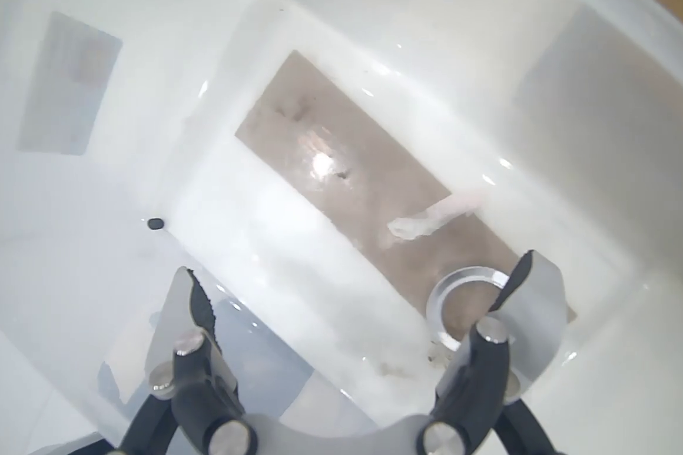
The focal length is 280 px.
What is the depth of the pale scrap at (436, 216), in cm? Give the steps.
Actual size ≈ 5.1 cm
Endpoints: (393, 235), (482, 196)
Apparent size = √((482 − 393)² + (235 − 196)²) = 97 px
Depth = focal length × actual size ÷ apparent size = 280 × 5.1 ÷ 97 = 14.7 cm
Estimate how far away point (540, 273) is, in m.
0.09
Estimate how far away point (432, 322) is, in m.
0.17
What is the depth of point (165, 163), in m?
0.18
